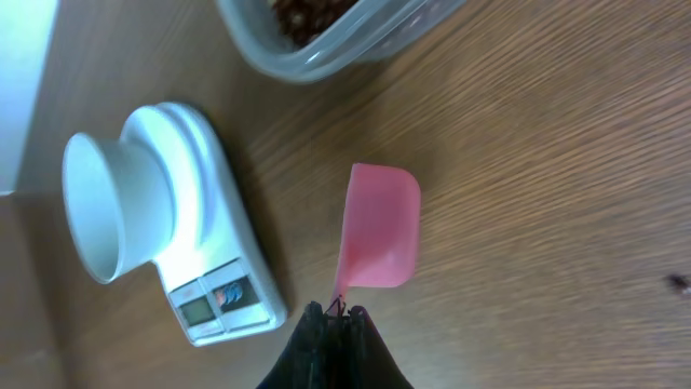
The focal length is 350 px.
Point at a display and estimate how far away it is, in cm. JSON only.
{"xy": [198, 313], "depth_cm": 33.6}
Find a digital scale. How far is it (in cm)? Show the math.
Location: (217, 280)
Edges: (147, 106), (240, 337)
Span in the image = sqrt((240 - 147)^2 + (337 - 106)^2) = 249 px
Real span ≈ 21.3 cm
Distance from the camera = focal length * real span / span in the image = 350 * 21.3 / 249 = 29.9 cm
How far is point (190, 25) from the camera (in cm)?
31.1
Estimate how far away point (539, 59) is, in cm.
15.2
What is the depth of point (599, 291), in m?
0.150
